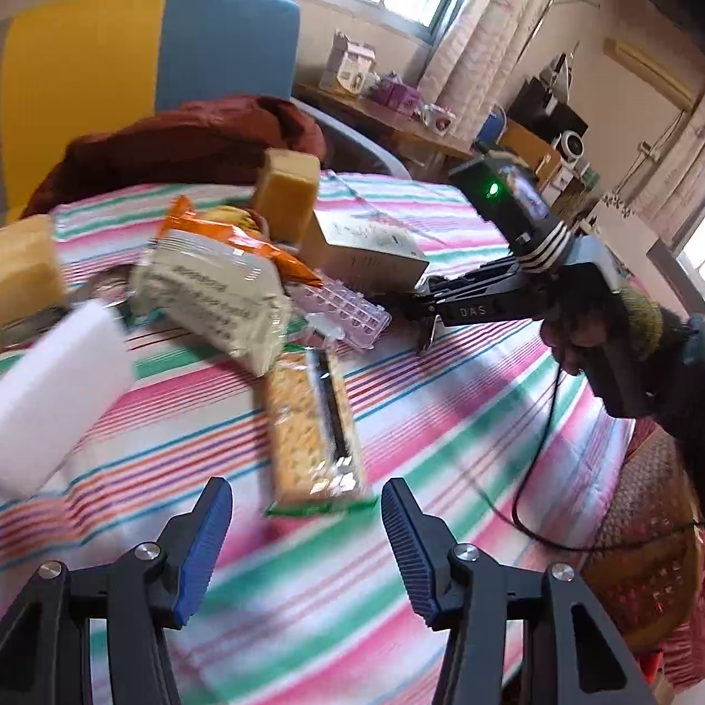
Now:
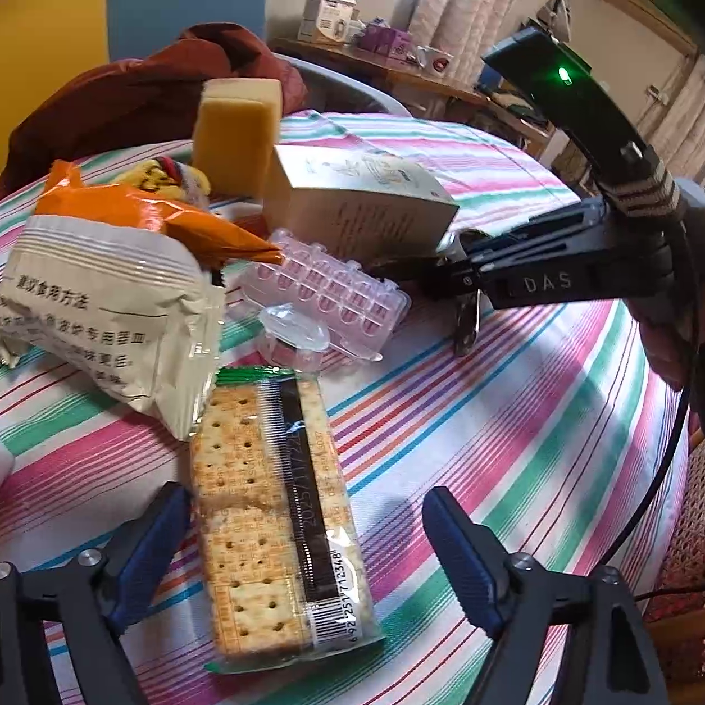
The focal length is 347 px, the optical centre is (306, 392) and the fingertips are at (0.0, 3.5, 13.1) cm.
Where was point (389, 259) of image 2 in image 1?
[381, 292]
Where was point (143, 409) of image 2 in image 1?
[238, 357]
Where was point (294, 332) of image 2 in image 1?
[325, 327]
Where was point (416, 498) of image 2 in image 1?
[392, 430]
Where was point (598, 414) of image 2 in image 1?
[527, 409]
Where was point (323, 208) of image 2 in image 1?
[343, 258]
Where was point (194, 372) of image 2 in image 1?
[271, 340]
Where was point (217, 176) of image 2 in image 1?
[271, 223]
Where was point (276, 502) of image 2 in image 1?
[315, 411]
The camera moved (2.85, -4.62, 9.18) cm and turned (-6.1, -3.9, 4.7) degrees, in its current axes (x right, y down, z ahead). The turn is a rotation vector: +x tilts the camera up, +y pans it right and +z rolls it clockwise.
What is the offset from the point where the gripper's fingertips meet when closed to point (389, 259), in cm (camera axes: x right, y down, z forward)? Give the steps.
Match in image 1: (381, 292)
Lens distortion: too large to triangulate
Depth ~ 17.8 cm
Right of the camera ~ 4.6 cm
Down from the camera ~ -7.4 cm
From the fingertips = (right, down, depth) - fingertips = (4.6, -7.4, 17.8) - (0.0, 3.5, 13.1) = (4.6, -10.9, 4.7) cm
Would closing now pinch that exact spot? no
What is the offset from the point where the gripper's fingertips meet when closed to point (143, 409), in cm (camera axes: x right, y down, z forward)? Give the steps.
Match in image 1: (238, 357)
Lens distortion: too large to triangulate
Depth ~ 11.2 cm
Right of the camera ~ -5.7 cm
Down from the camera ~ 0.6 cm
From the fingertips = (right, down, depth) - fingertips = (-5.7, 0.6, 11.2) - (0.0, 3.5, 13.1) = (-5.7, -2.9, -1.9) cm
Would closing now pinch that exact spot? no
